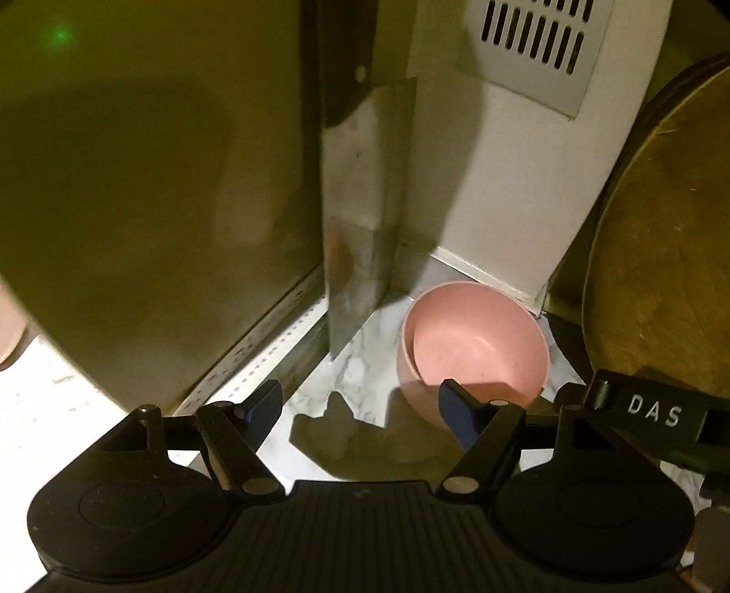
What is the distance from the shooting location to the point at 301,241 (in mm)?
194

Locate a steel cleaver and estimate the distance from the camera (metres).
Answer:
[361,228], 0.214 metres

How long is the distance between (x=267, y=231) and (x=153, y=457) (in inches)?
4.82

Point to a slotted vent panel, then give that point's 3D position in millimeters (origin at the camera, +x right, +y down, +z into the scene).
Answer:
(534, 50), at (100, -147, 139)

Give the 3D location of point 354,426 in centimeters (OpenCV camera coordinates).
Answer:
(-0.5, 9.1, 24.2)

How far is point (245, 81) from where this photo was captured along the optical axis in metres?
0.098

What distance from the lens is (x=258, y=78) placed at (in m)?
0.102

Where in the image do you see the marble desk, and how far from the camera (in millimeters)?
[365, 365], 274 millimeters

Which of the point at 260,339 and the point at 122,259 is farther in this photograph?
the point at 260,339

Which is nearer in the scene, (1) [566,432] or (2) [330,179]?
(1) [566,432]

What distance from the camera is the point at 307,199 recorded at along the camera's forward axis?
0.577 ft

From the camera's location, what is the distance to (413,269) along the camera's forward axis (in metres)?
0.301

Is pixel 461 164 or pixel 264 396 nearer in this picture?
pixel 264 396

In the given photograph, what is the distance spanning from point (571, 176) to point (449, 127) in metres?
0.088

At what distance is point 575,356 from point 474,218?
0.599 ft

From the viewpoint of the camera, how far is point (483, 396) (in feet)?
0.863

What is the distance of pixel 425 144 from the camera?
223 mm

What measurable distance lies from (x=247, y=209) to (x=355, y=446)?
177mm

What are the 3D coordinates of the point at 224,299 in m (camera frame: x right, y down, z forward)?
(-0.068, -0.002, 0.159)

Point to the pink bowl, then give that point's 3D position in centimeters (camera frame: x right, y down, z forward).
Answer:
[475, 347], at (9.8, 3.8, 28.6)

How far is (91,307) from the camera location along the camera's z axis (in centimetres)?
9.0
